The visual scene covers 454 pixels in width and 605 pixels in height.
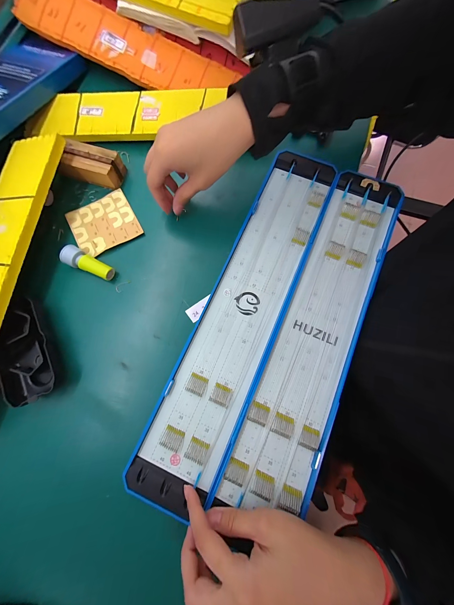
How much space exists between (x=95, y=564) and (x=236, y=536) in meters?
0.180

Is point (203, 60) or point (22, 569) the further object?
point (203, 60)

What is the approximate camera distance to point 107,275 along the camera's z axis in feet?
0.889

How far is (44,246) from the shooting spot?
0.284 m

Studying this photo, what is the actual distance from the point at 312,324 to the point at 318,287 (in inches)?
1.92

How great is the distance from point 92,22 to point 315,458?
0.656 metres

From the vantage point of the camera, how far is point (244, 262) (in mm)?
283

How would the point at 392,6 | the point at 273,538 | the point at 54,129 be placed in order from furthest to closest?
the point at 54,129
the point at 392,6
the point at 273,538

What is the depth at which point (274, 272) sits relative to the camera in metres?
0.280

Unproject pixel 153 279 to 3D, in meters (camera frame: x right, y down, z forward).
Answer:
(-0.093, -0.030, 0.280)

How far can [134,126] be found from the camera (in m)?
0.313

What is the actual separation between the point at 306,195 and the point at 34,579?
0.521 meters

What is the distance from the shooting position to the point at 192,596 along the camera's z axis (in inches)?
6.72

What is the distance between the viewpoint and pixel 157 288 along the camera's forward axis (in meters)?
0.277

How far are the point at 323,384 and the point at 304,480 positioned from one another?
9.6 centimetres

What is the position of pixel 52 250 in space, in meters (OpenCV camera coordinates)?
(-0.224, -0.066, 0.283)

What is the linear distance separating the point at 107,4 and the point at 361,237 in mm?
502

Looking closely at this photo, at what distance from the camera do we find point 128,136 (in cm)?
31.8

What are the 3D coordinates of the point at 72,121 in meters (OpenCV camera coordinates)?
(-0.232, -0.274, 0.334)

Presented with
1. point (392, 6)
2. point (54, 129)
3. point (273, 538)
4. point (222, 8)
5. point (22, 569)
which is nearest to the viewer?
point (273, 538)

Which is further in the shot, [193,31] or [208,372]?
[193,31]

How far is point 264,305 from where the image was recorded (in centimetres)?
26.9
